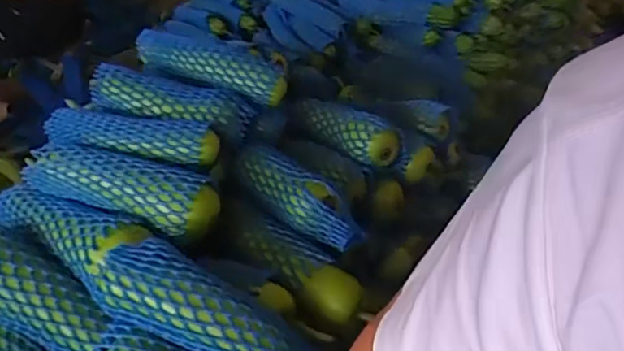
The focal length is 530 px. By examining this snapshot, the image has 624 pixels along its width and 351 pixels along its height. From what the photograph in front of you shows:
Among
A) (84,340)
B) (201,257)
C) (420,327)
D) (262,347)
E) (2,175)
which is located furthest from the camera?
(2,175)

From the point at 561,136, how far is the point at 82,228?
52.5 centimetres

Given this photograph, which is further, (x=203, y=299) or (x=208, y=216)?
(x=208, y=216)

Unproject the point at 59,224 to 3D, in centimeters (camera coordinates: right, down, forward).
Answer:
(-28.4, 5.5, 60.2)

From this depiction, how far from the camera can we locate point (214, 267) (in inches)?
24.18

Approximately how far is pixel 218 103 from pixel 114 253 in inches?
9.98

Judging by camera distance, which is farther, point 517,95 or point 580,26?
point 580,26

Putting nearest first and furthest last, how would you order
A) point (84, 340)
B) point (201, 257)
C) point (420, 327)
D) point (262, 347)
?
point (420, 327) < point (262, 347) < point (84, 340) < point (201, 257)

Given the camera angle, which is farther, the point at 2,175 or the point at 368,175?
the point at 2,175

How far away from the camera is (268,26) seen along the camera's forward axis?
134.2 centimetres

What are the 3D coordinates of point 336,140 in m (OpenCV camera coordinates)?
(0.036, -0.051, 0.773)

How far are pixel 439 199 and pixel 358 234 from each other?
299 millimetres

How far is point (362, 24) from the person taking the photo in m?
1.241

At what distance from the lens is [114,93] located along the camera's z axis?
0.706m

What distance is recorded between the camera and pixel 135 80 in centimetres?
70.7

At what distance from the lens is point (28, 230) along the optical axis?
61.7 cm

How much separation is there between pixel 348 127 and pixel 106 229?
13.84 inches

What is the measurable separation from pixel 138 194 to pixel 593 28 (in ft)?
4.498

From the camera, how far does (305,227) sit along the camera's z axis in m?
0.628

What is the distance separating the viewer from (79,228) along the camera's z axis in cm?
58.2

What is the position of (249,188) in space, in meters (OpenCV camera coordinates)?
(-0.080, 0.017, 0.680)

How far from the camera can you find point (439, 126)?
820mm

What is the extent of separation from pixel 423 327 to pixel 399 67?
104.6 centimetres
